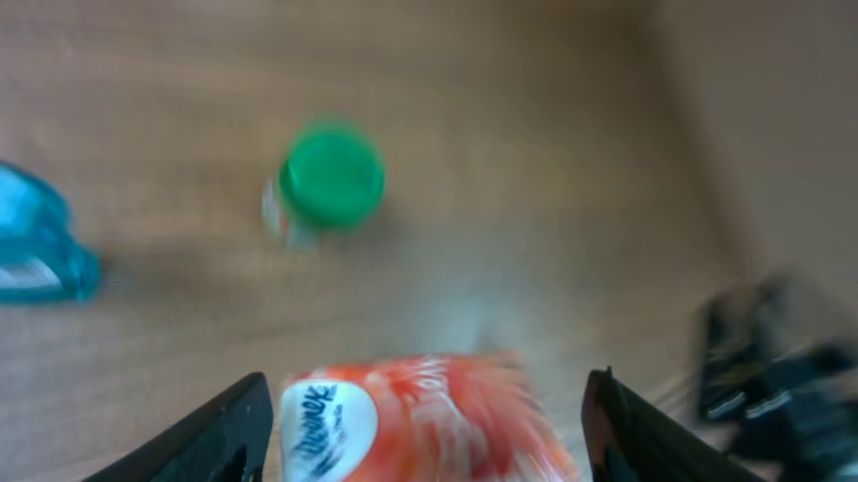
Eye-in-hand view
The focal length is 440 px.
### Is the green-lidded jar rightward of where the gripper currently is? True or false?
false

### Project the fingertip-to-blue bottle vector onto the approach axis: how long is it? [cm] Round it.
10 centimetres

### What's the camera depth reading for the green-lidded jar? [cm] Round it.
28 centimetres

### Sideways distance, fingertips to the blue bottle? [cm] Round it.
17 centimetres to the left

